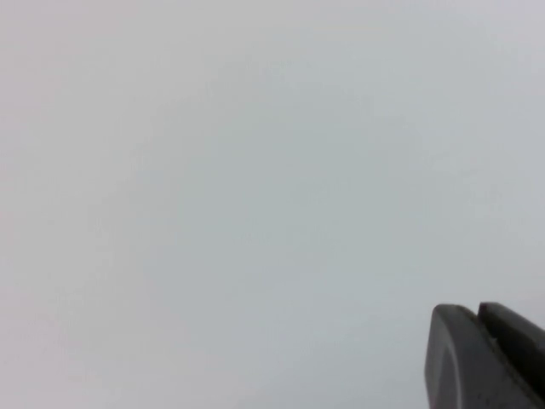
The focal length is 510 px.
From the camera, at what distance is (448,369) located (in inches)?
3.77

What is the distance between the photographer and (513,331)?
9.6cm

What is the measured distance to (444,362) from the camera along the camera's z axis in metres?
0.10

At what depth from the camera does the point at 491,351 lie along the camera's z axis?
88mm

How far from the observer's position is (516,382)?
0.08m

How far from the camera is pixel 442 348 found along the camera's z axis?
101 mm

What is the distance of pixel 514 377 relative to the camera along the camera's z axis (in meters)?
0.08

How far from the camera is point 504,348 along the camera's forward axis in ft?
0.31
